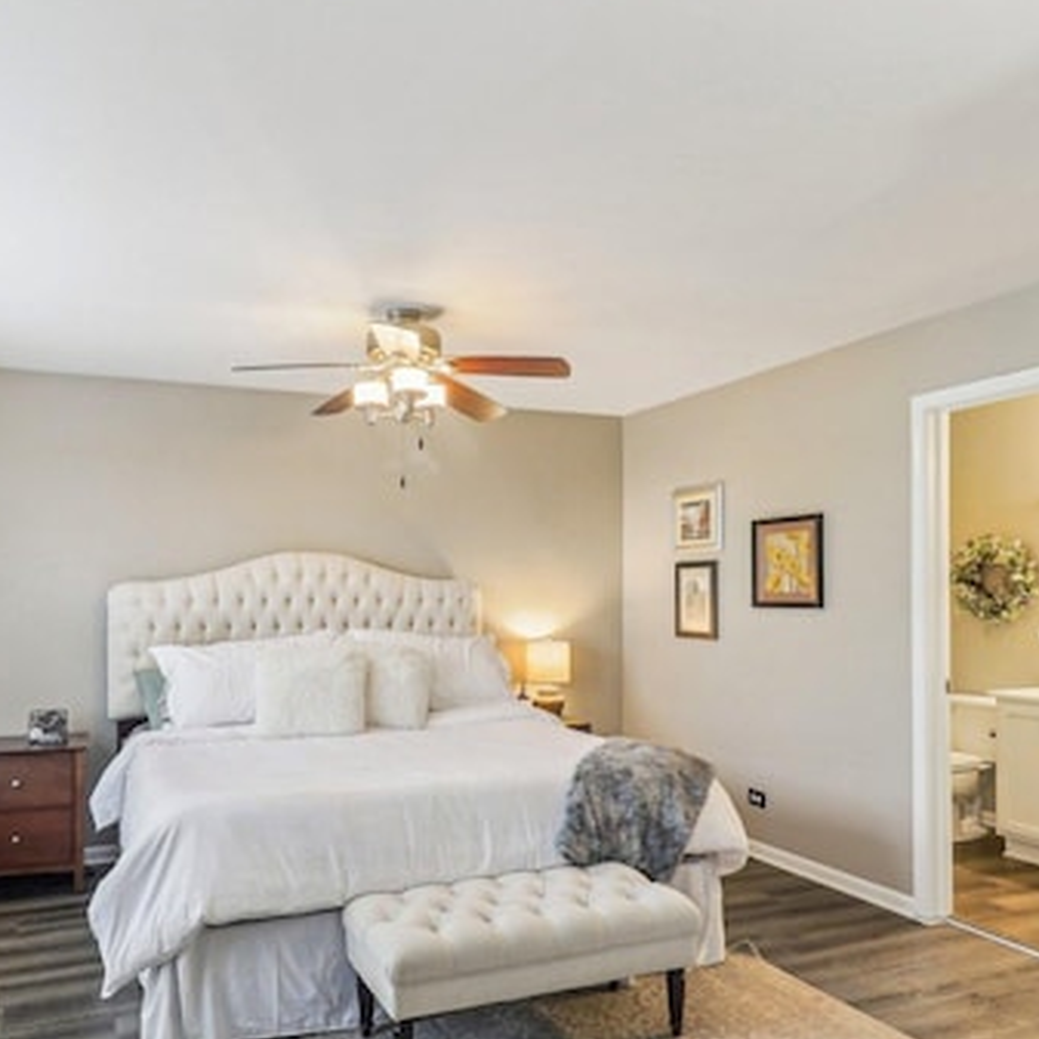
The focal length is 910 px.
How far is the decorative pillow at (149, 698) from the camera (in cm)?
457.0
